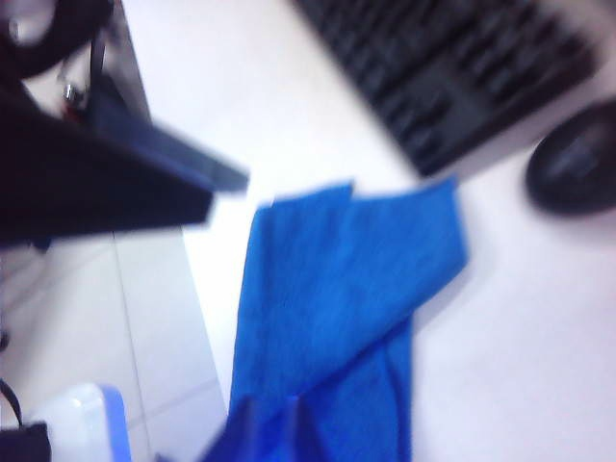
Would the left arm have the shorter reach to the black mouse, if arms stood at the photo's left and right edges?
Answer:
no
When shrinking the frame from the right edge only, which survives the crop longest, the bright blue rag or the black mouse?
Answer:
the bright blue rag
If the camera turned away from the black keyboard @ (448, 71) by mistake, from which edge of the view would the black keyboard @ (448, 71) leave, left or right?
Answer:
right
